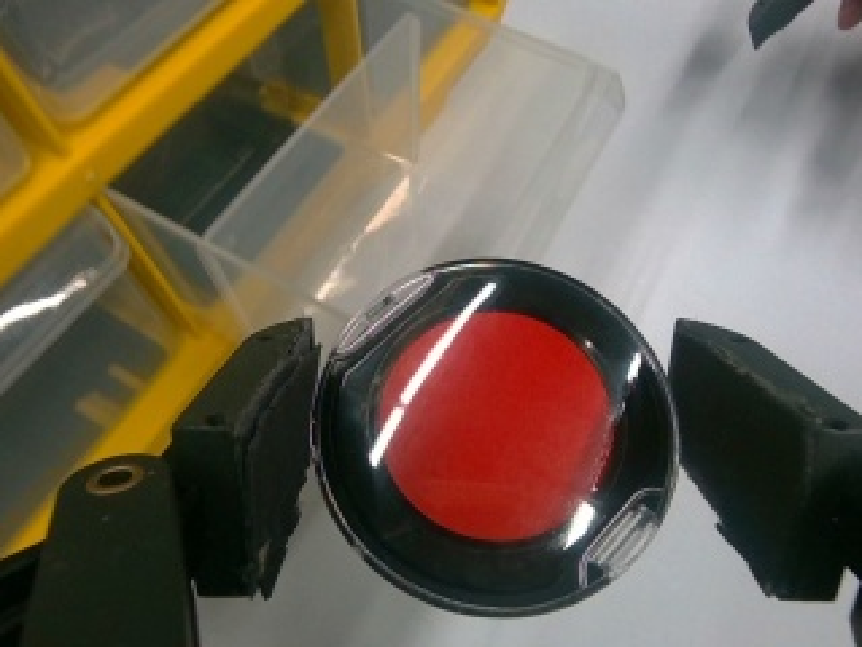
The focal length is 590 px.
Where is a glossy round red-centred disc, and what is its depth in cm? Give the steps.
Pixel: (494, 411)
Edges: (381, 427), (610, 427)
Apparent size = 610 - 381 = 229 px
True size ≈ 3.4 cm
Depth = focal length * true size / apparent size = 590 * 3.4 / 229 = 8.8 cm
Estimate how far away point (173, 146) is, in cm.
19.5
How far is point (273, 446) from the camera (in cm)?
7.5
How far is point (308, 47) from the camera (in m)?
0.238
